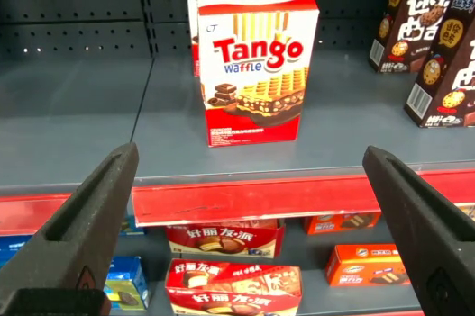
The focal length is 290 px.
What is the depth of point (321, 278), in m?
0.60
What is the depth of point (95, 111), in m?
0.36
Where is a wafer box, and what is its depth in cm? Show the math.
Pixel: (254, 67)
Edge pixels: (199, 73), (308, 73)
Apparent size = 308 - 199 = 109 px
Real size ≈ 9.9 cm
Depth = focal length × real size / apparent size = 290 × 9.9 / 109 = 26.3 cm
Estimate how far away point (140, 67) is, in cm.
44.1
